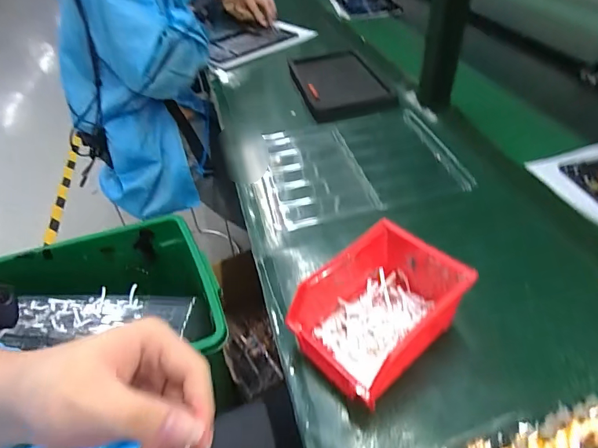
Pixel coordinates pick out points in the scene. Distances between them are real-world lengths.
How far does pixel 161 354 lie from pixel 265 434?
1.041 feet

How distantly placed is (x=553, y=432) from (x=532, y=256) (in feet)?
0.656

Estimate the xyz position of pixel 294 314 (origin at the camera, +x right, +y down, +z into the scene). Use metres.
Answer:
(-0.004, 0.083, 0.378)

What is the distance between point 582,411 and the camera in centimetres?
32.8

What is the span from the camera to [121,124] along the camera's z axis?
1.053 metres

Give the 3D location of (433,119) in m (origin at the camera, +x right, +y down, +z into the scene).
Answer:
(0.229, -0.178, 0.699)

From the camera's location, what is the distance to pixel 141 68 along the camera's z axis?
0.917 metres

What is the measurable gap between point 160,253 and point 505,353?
64.0 centimetres

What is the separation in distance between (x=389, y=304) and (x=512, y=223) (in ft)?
0.656

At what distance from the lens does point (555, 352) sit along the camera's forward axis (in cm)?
38.0

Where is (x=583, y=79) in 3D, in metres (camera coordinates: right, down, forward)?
(0.587, -0.299, 0.846)

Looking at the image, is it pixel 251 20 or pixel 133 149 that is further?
pixel 251 20

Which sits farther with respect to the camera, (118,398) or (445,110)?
(445,110)

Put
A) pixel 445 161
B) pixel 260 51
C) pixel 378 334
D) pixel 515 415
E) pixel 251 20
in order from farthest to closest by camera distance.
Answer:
pixel 251 20
pixel 260 51
pixel 445 161
pixel 378 334
pixel 515 415

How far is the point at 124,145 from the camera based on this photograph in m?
1.068

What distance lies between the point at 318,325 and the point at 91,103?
909mm

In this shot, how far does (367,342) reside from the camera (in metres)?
0.387

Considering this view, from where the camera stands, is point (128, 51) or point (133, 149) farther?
point (133, 149)

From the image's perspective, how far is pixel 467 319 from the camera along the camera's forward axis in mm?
412

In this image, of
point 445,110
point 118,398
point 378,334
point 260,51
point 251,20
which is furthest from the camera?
point 251,20

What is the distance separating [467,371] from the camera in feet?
1.209

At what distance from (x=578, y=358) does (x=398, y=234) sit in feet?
0.634

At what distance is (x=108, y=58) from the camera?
38.76 inches
